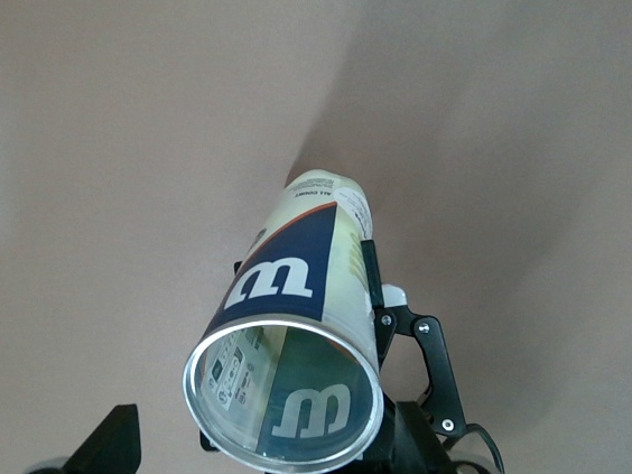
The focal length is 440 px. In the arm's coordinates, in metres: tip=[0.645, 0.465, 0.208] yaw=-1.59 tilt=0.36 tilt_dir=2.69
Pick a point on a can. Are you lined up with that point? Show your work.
Can: pixel (282, 389)
Going straight down, the gripper lands at: (286, 338)
Gap right in the picture ≈ 0.001 m
Gap up in the picture ≈ -0.010 m
Picture right, in the arm's axes = (cos(yaw), sin(yaw)) = (cos(-1.59), sin(-1.59)) = (-0.019, -1.000)
Picture up, in the arm's axes = (-sin(yaw), cos(yaw)) = (1.000, -0.019)
Move = gap right · picture right + gap up · picture up = 0.001 · (-0.019, -1.000) + (-0.010) · (1.000, -0.019) = (-0.010, -0.001) m
Goal = tip + move = (0.645, 0.465) + (-0.010, -0.001) = (0.635, 0.464) m
Length of the move = √((-0.010)² + (-0.001)²) = 0.010 m
Lined up (within 0.02 m)? 0.010 < 0.02, so yes
